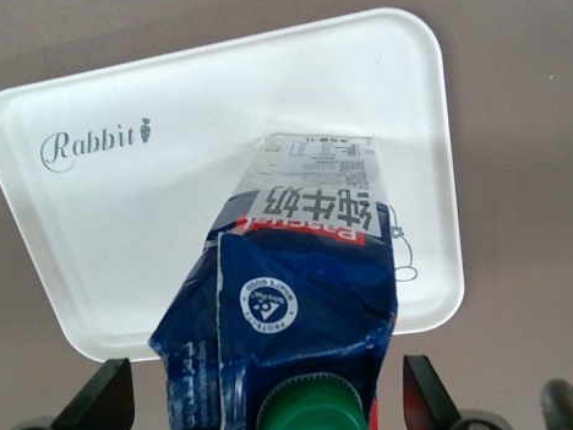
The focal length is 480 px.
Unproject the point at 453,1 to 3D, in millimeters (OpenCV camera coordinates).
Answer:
(96, -123, 264)

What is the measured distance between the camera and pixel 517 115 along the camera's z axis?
0.933ft

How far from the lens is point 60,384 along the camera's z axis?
41.0cm

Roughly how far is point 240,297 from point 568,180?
0.834 ft

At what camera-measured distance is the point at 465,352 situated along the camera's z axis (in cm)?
35.5

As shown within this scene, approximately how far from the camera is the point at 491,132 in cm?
29.0

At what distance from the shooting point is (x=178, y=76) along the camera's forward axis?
0.294 meters

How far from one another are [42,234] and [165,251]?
3.63 inches

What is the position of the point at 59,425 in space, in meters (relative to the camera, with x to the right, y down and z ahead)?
(-0.055, 0.051, 0.118)

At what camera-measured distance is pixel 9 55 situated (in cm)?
30.8

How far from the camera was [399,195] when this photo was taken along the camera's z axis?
1.007 feet

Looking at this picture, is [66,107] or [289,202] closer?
[289,202]

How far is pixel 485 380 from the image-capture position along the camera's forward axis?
0.362 m

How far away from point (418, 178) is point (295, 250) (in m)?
0.176

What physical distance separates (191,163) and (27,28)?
134 mm

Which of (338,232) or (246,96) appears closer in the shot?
(338,232)

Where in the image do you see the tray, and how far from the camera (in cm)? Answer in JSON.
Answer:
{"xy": [151, 216], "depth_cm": 33.4}

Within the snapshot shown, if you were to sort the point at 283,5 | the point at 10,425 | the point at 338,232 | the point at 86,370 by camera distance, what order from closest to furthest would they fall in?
the point at 338,232 → the point at 283,5 → the point at 86,370 → the point at 10,425

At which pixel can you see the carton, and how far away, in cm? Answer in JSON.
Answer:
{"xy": [285, 315], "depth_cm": 13.5}
